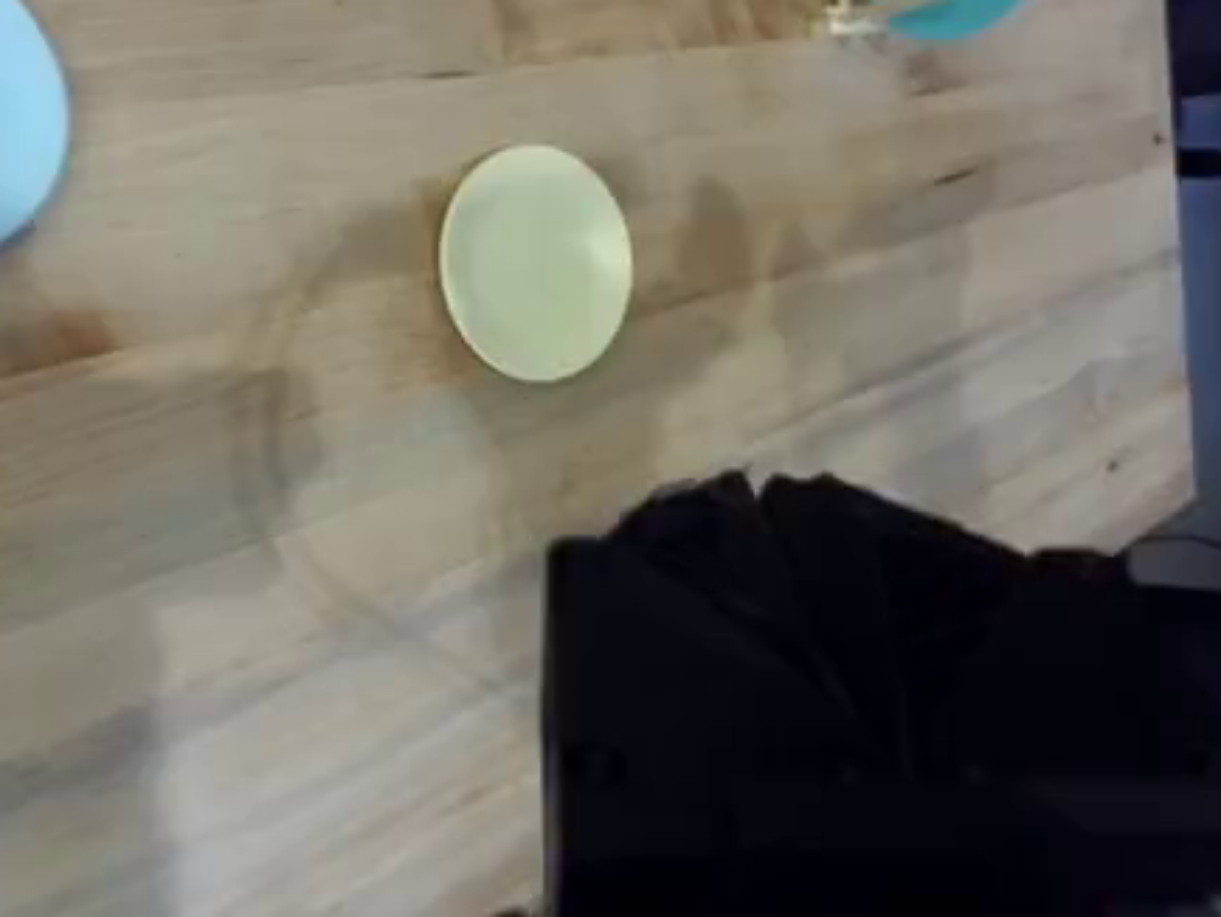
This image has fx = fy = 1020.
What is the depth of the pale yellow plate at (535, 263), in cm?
49.5
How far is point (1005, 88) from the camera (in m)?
0.74
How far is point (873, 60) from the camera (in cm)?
65.3
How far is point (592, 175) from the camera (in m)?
0.52
